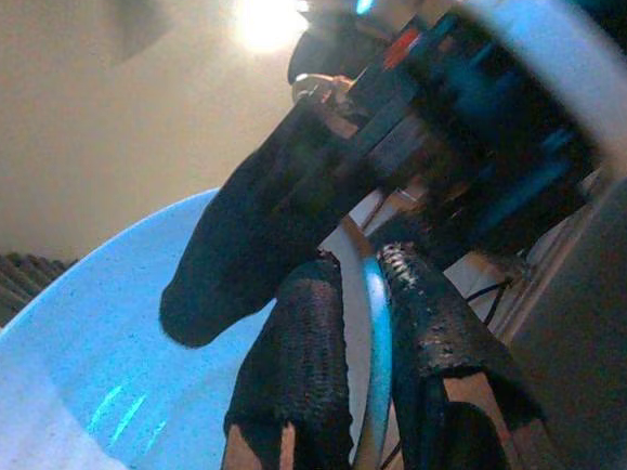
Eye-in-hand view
how far is it the spot at <434, 419> to the spot at <340, 230>
I need it in cm. Format: JSON
Answer: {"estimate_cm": 5.7}
Would you say the spot at <434, 419> is behind the spot at <340, 230>, depth-wise, from the camera's view? Format: JSON
Answer: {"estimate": false}
As seen in the photo, which lies farther from the camera: the spot at <91, 330> or the spot at <315, 275>? Format: JSON
Answer: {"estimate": "spot at <91, 330>"}
Say whether the spot at <407, 264> is located less than 10 centimetres from the camera that shot this. Format: JSON
Answer: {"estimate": true}
Distance from the spot at <91, 330> to the spot at <367, 131> (cm)? Format: JSON
Answer: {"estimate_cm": 15.4}
From the camera, how far is the spot at <367, 131> (cm)? Format: JSON
Answer: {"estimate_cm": 9.5}
So how far away from us is the spot at <433, 139> in this picture (cm)? Format: JSON
Answer: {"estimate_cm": 9.7}
